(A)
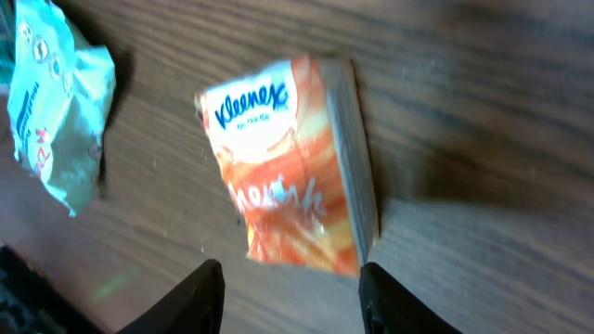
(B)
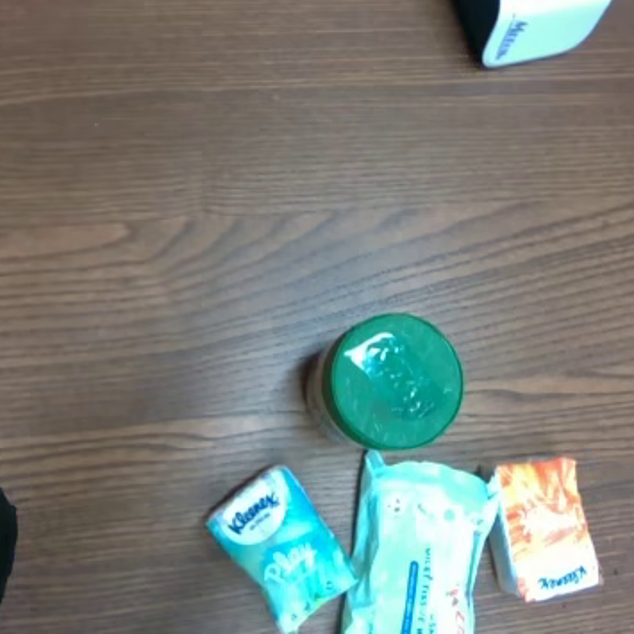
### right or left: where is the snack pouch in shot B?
right

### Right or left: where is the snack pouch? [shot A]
left

